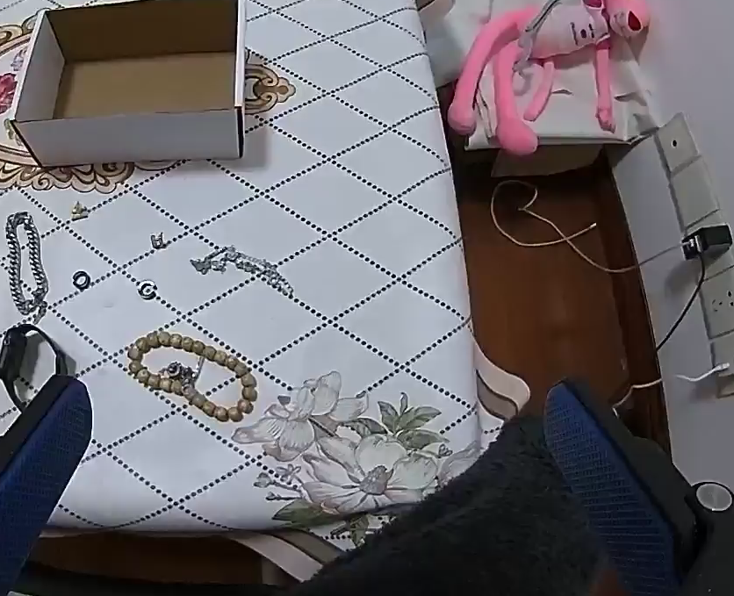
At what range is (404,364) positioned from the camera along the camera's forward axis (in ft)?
1.318

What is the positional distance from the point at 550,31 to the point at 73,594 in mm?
981

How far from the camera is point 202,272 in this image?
0.392 metres

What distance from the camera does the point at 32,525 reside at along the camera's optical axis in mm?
78

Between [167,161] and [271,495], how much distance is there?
27.3 cm

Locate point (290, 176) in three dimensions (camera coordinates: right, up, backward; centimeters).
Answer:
(-6.2, 9.7, -42.7)

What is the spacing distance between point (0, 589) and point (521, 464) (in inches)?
13.30

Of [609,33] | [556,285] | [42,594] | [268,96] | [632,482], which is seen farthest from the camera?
[556,285]

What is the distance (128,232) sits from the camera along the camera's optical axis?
1.276 ft

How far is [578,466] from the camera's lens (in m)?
0.100

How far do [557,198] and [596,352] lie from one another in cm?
30.1

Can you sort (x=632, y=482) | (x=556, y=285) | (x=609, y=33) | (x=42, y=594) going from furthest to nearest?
(x=556, y=285) > (x=609, y=33) > (x=42, y=594) > (x=632, y=482)

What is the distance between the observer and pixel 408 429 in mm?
391

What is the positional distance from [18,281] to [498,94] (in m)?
0.700

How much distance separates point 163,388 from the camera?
0.361 m

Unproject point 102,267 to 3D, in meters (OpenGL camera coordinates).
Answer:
(-0.201, 0.019, -0.378)

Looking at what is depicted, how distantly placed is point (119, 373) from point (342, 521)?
196mm

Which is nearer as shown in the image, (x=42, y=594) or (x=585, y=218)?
(x=42, y=594)

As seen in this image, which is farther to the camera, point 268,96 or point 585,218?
point 585,218

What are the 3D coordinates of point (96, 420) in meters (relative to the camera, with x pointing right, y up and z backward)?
(-0.191, -0.093, -0.348)

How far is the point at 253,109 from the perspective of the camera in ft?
1.437

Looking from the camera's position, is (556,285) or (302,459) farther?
(556,285)

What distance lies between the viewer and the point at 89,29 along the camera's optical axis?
1.263 ft
